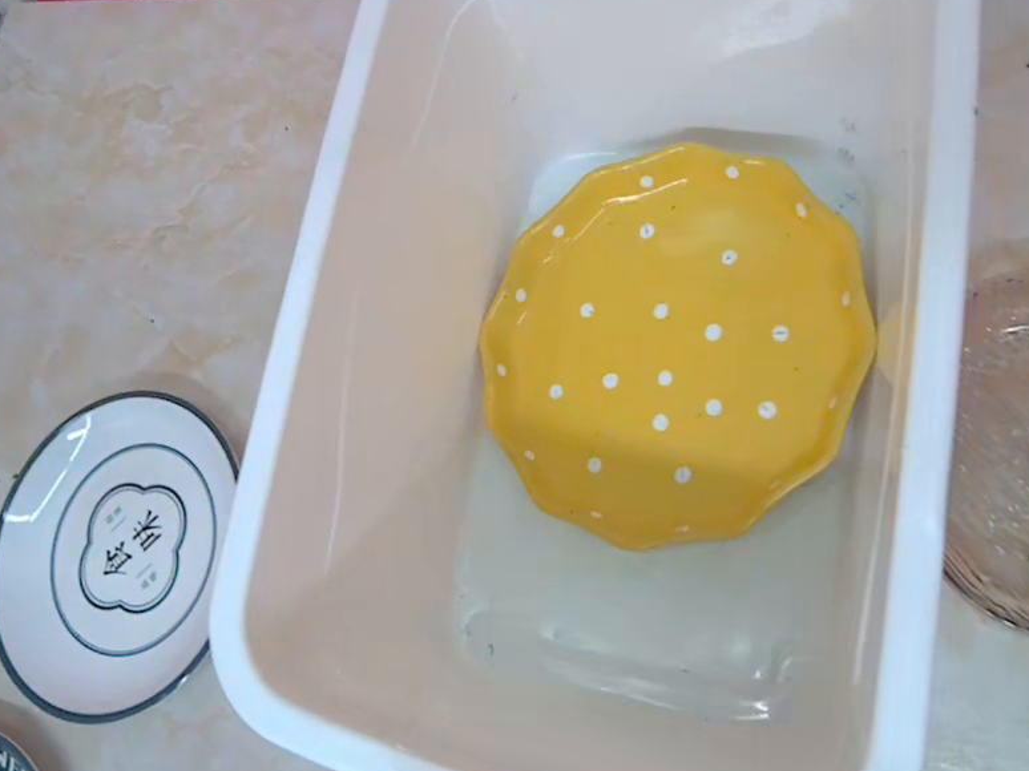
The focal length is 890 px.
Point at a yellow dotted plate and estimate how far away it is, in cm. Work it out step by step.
Pixel: (676, 340)
Edge pixels: (654, 153), (699, 542)
Span in the image = sqrt((699 - 654)**2 + (542 - 153)**2) = 392 px
Real span ~ 19.1 cm
Distance = focal length * real span / span in the image = 890 * 19.1 / 392 = 43.4 cm
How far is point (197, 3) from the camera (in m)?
0.66
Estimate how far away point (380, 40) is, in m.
0.37
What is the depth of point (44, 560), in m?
0.55
